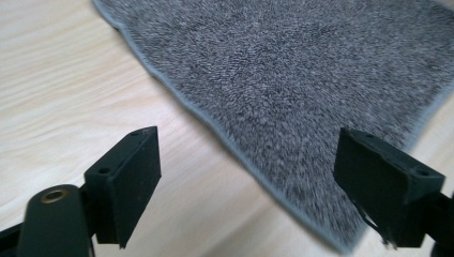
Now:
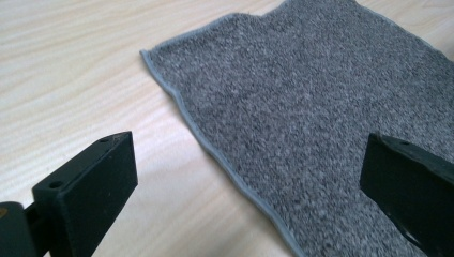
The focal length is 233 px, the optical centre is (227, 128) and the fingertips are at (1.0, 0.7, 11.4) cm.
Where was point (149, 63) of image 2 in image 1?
[98, 3]
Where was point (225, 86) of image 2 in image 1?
[172, 18]
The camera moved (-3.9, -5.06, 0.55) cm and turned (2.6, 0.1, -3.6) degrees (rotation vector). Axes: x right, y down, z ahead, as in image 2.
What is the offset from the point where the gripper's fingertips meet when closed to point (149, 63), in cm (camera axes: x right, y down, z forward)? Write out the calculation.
Match in image 1: (98, 3)
Lens distortion: small
Without the rotation = (98, 3) rotated by (-2.6, -0.1, 3.6) degrees = (108, 9)
Parallax in y = 9 - 63 = -54 px
Pixels from centre = 9 - 128 = -119 px
Depth = (focal length · move down - pixels from centre · move ahead) / parallax = (233 · (-5.06) - (-119) · 0.55) / (-54) = (-1178.98 - (-65.45)) / (-54) = -1113.53 / (-54) = 20.6 cm
Right of the camera = (x - centre x) · depth / focal length = (149 - 227) · 20.6 / 233 = -6.9 cm
Down from the camera = (y - centre y) · depth / focal length = (63 - 128) · 20.6 / 233 = -5.7 cm
From the fingertips = (right, down, depth) - fingertips = (-6.9, -5.7, 20.6) - (1.0, 0.7, 11.4) = (-7.9, -6.4, 9.2) cm
Between the fingers? no
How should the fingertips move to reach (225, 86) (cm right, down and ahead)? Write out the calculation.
Match in image 1: (172, 18)
Lens distortion: small
Without the rotation = (172, 18) rotated by (-2.6, -0.1, 3.6) degrees = (179, 27)
Parallax in y = 27 - 86 = -59 px
Pixels from centre = 27 - 128 = -101 px
Depth = (focal length · move down - pixels from centre · move ahead) / parallax = (233 · (-5.06) - (-101) · 0.55) / (-59) = (-1178.98 - (-55.55)) / (-59) = -1123.43 / (-59) = 19.0 cm
Right of the camera = (x - centre x) · depth / focal length = (225 - 227) · 19.0 / 233 = -0.2 cm
Down from the camera = (y - centre y) · depth / focal length = (86 - 128) · 19.0 / 233 = -3.4 cm
From the fingertips = (right, down, depth) - fingertips = (-0.2, -3.4, 19.0) - (1.0, 0.7, 11.4) = (-1.2, -4.1, 7.6) cm
Between the fingers? no
